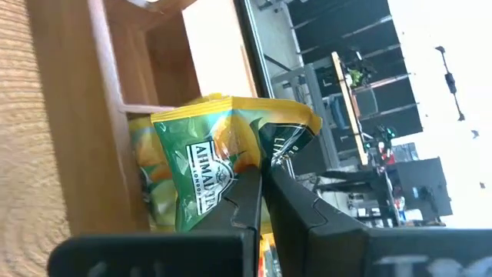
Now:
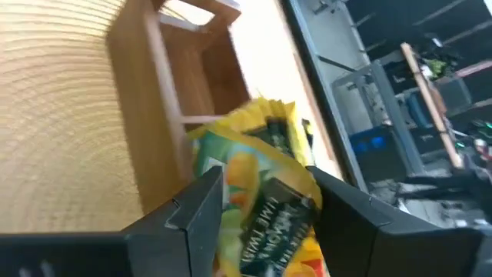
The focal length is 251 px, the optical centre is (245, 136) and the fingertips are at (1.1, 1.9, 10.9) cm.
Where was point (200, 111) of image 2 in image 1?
[143, 100]
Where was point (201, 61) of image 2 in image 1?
[146, 43]
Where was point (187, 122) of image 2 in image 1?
[131, 111]
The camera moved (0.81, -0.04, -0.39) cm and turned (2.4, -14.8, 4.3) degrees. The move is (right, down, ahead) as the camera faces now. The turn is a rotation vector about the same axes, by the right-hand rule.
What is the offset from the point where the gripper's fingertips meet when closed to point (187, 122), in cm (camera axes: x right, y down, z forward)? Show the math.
Same point in image 1: (131, 111)
Lens distortion: small
With the camera's turn undone = (131, 111) rotated by (-2.4, 14.8, -4.3) degrees = (202, 129)
Disparity in x = 202 - 187 = 15 px
Pixels from centre = 202 - 245 = -43 px
Depth = (focal length * move right - pixels from centre * move ahead) / disparity = (251 * 0.81 - (-43) * (-0.39)) / 15 = (203.31 - 16.77) / 15 = 186.54 / 15 = 12.4 cm
Right of the camera = (x - centre x) * depth / focal length = (187 - 245) * 12.4 / 251 = -2.9 cm
Down from the camera = (y - centre y) * depth / focal length = (122 - 136) * 12.4 / 251 = -0.7 cm
Offset = (right, down, depth) - fingertips = (-2.9, -0.7, 12.4) - (1.1, 1.9, 10.9) = (-4.0, -2.6, 1.5) cm
If I closed now, would that point be between the fingertips? no
